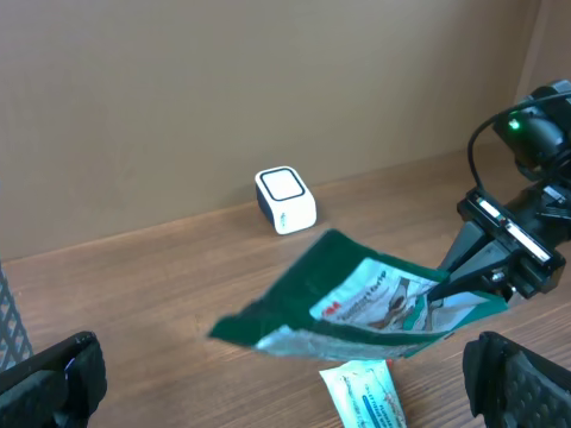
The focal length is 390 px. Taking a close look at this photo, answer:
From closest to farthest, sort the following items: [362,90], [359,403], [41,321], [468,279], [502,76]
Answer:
[468,279]
[359,403]
[41,321]
[362,90]
[502,76]

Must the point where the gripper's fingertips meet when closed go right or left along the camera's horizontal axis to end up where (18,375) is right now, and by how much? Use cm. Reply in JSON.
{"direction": "left", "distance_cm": 4.9}

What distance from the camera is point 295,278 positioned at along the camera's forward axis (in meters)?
0.225

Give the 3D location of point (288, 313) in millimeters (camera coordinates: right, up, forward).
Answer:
(2, -58, 224)

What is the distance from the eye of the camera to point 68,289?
2.070 feet

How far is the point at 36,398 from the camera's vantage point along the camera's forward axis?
72 mm

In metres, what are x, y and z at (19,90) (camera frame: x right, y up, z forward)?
(-0.407, 0.188, 0.589)

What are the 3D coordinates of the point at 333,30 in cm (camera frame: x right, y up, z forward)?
(9.3, 35.4, 74.1)

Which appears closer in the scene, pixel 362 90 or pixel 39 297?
pixel 39 297

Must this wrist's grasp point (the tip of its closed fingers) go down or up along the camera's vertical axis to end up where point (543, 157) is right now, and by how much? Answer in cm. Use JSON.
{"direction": "up", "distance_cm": 8.6}

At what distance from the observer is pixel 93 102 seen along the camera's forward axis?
0.637 m

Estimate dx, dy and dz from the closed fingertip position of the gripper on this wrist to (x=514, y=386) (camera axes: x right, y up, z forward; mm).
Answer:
(47, -2, -16)

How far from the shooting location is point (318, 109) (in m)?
0.811

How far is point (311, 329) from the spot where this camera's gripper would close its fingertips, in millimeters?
142

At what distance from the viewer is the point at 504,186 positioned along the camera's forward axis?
86.2 centimetres

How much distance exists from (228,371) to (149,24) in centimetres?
53.8

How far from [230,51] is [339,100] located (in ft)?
0.846

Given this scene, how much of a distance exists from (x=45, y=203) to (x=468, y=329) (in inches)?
28.26

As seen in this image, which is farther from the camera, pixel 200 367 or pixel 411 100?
pixel 411 100

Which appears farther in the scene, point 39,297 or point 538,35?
point 538,35

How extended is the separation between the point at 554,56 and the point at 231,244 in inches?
35.32

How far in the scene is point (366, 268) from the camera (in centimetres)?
23.5

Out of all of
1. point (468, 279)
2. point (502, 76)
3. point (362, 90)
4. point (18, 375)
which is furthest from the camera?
point (502, 76)

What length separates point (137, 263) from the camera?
2.233 feet

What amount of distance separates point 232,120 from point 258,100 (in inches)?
2.53

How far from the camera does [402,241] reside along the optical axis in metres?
0.703

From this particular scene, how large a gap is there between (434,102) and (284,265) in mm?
576
